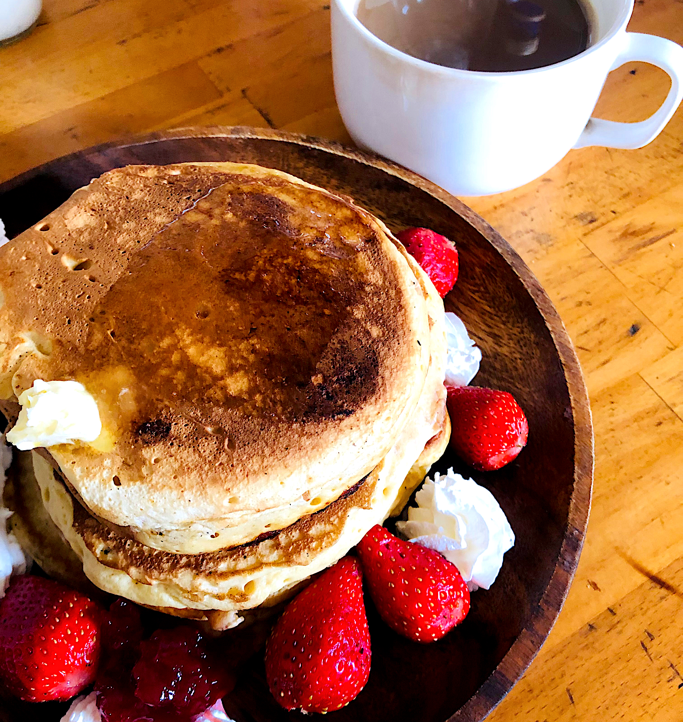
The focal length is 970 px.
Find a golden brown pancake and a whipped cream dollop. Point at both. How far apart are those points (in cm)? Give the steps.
Golden brown pancake: at (265, 555), depth: about 26.9 cm
Whipped cream dollop: at (461, 526), depth: about 29.0 cm
Gap in the image plane: about 5.7 cm
Depth gap = 29.0 - 26.9 = 2.1 cm
Total distance = sqrt(gap in the image plane^2 + depth gap^2) = sqrt(5.7^2 + 2.1^2) = 6.1 cm
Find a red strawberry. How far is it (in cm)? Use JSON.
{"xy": [321, 643], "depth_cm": 26.7}
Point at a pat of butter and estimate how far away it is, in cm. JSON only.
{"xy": [55, 416], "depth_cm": 24.1}
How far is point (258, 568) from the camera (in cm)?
26.7
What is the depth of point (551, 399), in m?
0.306
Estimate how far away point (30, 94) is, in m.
0.388
